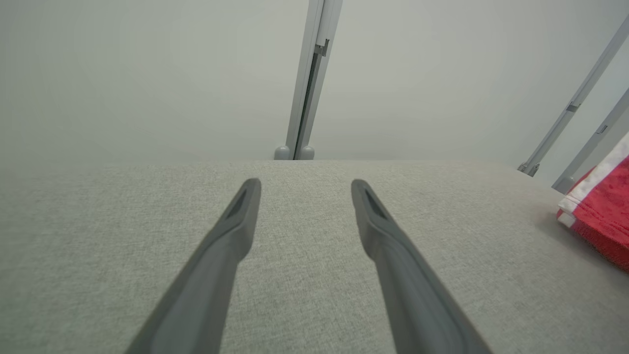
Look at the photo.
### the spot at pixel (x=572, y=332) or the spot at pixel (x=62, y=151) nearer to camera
The spot at pixel (x=572, y=332).

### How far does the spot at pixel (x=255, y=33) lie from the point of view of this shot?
Around 18.6 inches.

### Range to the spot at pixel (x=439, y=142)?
Around 32.1 inches.

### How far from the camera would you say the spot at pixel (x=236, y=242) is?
Around 3.0 inches.

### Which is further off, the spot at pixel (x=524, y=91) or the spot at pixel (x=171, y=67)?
The spot at pixel (x=524, y=91).

